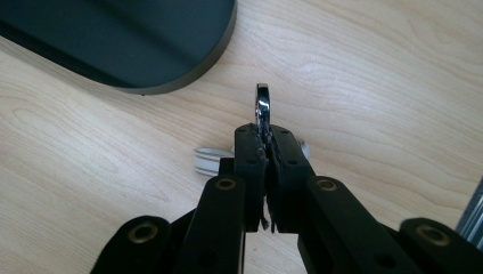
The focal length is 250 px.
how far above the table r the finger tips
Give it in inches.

The tips are 3.8 inches up.

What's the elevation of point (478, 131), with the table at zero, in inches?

Its height is 0.0 inches.

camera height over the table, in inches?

It's 8.3 inches up.

